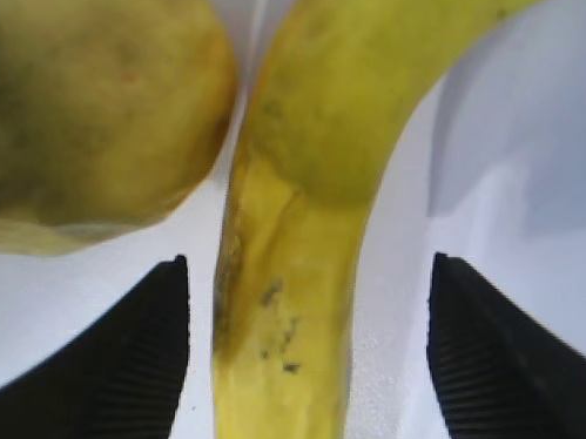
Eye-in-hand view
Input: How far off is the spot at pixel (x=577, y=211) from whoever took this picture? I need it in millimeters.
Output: 137 millimetres
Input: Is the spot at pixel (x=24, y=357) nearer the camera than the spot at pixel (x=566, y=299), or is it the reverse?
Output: The spot at pixel (x=566, y=299)
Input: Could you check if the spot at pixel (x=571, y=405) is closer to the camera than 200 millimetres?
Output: Yep
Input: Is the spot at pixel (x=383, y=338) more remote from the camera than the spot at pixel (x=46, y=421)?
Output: Yep
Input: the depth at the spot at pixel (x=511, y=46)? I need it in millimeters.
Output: 127 millimetres
